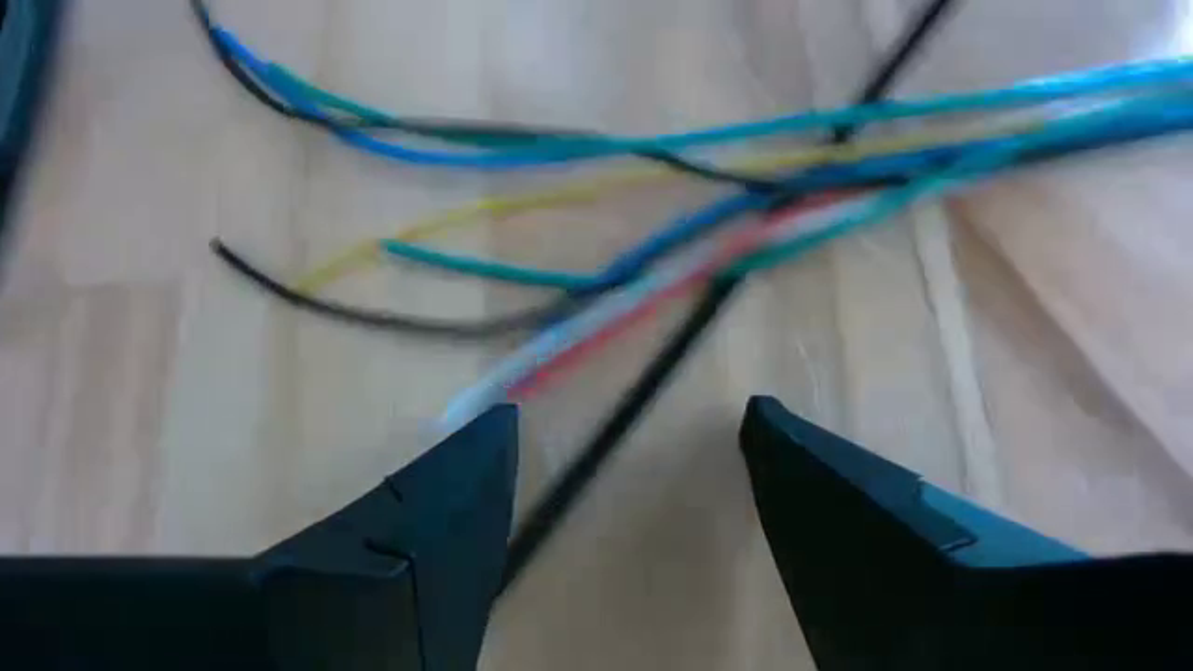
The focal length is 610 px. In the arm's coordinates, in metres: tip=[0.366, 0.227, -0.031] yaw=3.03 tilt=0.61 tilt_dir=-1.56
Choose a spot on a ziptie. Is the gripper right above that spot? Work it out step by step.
Ziptie: pixel (616, 438)
Where the gripper would land: (658, 440)
Offset right in the picture ≈ -0.007 m
Offset up in the picture ≈ 0.000 m
Picture right, in the arm's axes = (cos(yaw), sin(yaw)) = (cos(3.03), sin(3.03)) = (-0.994, 0.111)
Picture up, in the arm's axes = (-sin(yaw), cos(yaw)) = (-0.111, -0.994)
Move = offset right × picture right + offset up × picture up = -0.007 × (-0.994, 0.111) + 0.000 × (-0.111, -0.994) = (0.007, -0.001) m
Target = tip + move = (0.366, 0.227) + (0.007, -0.001) = (0.373, 0.226) m
Length of the move = √(0.007² + (-0.001)²) = 0.007 m
Lined up (within 0.02 m)? 0.007 < 0.02, so yes
